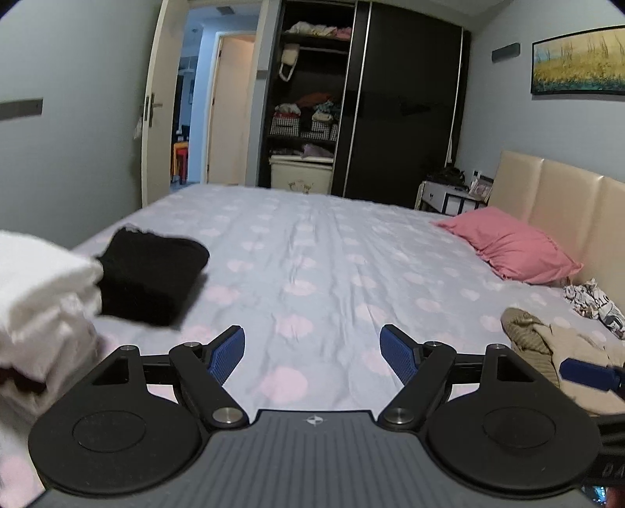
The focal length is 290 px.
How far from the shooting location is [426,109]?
7.180 ft

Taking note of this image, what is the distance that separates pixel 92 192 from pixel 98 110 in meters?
0.54

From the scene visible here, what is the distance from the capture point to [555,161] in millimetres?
1058

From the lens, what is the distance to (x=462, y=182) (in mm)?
2182

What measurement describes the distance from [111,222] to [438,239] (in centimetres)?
208.8

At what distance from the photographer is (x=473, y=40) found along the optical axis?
72.07 inches

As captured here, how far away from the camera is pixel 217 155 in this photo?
132.75 inches

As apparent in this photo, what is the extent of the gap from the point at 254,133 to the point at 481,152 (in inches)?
74.41

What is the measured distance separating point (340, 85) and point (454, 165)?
1.32 m

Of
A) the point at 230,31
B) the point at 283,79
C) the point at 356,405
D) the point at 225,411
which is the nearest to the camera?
the point at 225,411

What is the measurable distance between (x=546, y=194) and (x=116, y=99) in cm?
268.7

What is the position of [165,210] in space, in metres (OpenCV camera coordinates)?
(-0.613, -0.213, 1.093)

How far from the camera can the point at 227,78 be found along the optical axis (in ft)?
9.83

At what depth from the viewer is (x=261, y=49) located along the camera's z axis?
1.96 meters

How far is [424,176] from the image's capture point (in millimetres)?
2416

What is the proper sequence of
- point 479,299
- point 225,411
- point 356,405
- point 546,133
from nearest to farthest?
point 225,411
point 356,405
point 479,299
point 546,133

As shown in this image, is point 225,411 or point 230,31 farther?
point 230,31

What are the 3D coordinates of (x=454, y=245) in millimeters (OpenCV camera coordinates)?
(610, -72, 1166)

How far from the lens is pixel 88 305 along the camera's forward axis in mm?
331

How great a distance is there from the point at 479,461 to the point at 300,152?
269.0 centimetres

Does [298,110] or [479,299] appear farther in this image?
[298,110]

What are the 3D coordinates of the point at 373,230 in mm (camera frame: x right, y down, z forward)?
(242, -129, 1167)

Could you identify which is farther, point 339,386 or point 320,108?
point 320,108
